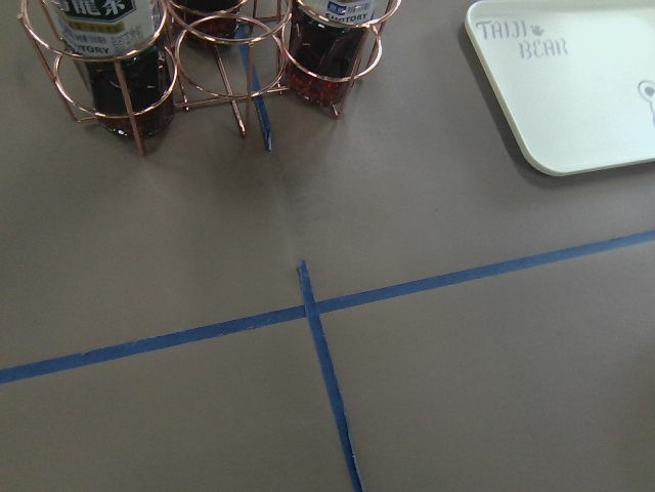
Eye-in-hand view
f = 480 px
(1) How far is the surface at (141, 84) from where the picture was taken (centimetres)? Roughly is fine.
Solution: Somewhere near 35 centimetres.
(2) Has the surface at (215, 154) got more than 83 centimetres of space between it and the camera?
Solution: Nope.
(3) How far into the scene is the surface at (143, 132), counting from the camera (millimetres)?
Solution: The depth is 389 millimetres.
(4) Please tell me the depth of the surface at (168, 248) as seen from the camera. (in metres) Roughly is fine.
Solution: Its depth is about 0.37 metres.
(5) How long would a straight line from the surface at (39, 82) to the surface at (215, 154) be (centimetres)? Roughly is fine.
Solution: The distance is about 16 centimetres.
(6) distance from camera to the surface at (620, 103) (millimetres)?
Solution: Roughly 508 millimetres.
